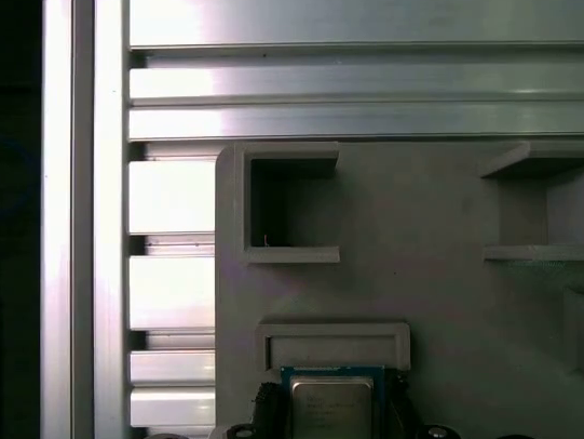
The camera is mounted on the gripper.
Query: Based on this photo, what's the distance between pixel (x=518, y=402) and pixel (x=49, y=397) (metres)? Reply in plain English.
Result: Best guess: 0.195 meters.
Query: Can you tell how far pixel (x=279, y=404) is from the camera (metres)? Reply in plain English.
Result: Roughly 0.138 meters.
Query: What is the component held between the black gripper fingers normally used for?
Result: It is normally used to carry out the instructions and calculations of a computer.
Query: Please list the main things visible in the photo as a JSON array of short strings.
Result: ["computer processor", "black gripper fingers", "grey fixture with raised holders", "silver metal profiles"]
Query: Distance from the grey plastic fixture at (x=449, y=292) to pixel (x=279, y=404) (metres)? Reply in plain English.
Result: Around 0.082 meters.
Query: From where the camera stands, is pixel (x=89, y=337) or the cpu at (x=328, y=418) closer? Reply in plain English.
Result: Should be the cpu at (x=328, y=418).
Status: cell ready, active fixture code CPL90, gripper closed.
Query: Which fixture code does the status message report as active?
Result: CPL90
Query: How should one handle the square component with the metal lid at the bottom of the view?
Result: It should be held gently by its edges, without touching the contacts on its underside and with precautions against static discharge.
